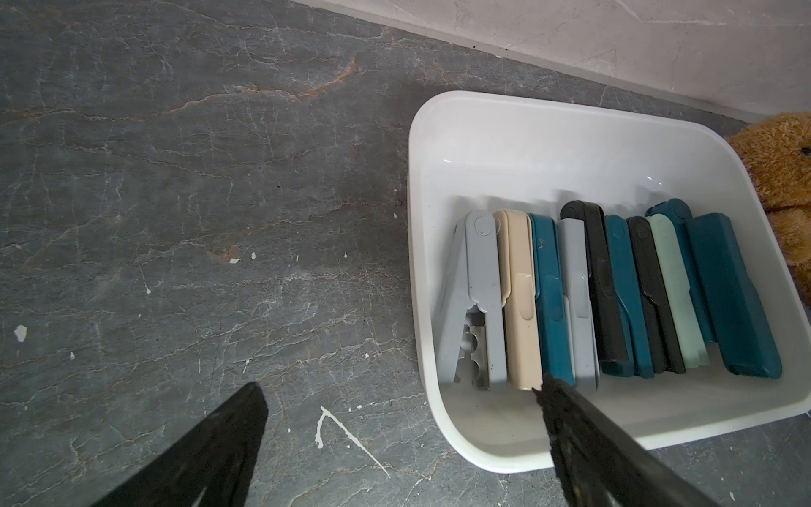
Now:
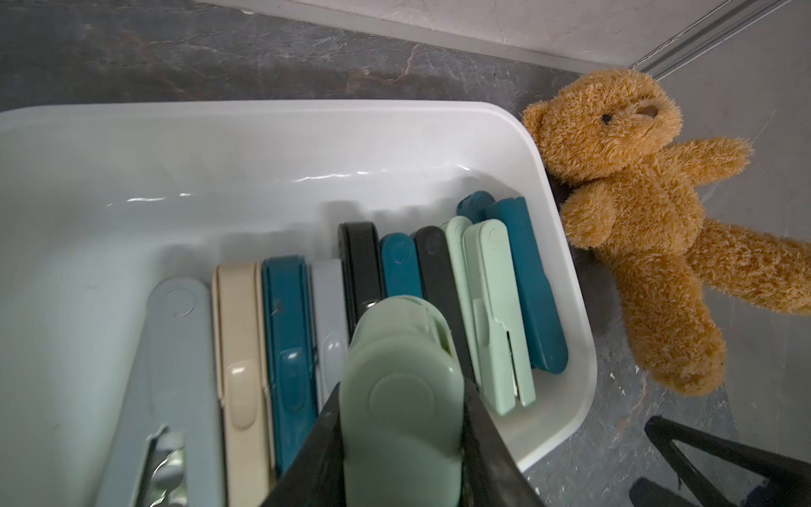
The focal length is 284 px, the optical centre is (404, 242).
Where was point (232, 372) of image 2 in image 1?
[520, 278]
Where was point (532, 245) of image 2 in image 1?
[737, 245]
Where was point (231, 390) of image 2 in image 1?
[519, 290]
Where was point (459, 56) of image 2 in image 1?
[639, 97]
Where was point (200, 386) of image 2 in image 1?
[495, 283]
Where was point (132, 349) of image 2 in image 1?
[436, 256]
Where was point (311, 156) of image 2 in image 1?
[552, 149]
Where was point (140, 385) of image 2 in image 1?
[463, 271]
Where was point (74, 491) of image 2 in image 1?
[402, 337]
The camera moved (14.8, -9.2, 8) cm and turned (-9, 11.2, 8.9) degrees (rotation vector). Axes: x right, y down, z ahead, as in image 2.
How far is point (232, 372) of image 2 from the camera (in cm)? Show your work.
In image 1: (520, 278)
Lens distortion: small, but non-square pixels can throw off triangulation
Depth ≈ 16.8 cm
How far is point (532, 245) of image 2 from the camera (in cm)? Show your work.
In image 1: (737, 245)
Lens distortion: small
With the camera's turn undone = (737, 245) rotated by (9, -11.2, -8.9) degrees = (628, 163)
Disparity in x = 628 - 532 = 96 px
Pixels from centre = 628 - 404 = 224 px
Depth = (focal length * move right - pixels from centre * move ahead) / disparity = (284 * 14.8 - 224 * 8) / 96 = (4203.2 - 1792) / 96 = 2411.2 / 96 = 25.1 cm
